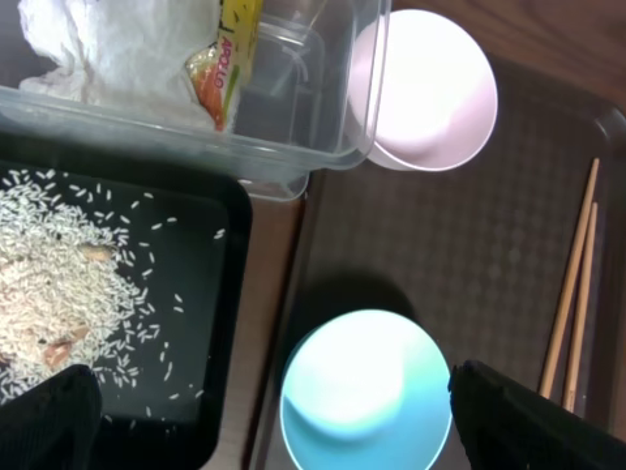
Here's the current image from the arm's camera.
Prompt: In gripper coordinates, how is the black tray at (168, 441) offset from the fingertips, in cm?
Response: 6.9 to the left, 17.8 down, 12.3 forward

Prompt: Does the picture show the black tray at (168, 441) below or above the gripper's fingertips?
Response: below

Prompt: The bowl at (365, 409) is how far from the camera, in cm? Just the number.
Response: 32.0

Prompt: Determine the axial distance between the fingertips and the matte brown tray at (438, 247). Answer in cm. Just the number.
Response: 23.8

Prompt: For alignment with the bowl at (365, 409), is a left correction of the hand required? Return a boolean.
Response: false

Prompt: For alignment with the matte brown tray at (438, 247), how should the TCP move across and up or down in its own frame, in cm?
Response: 13.7 to the right, 8.9 down

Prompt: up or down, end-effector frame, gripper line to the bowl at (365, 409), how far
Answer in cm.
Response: 18.6 down

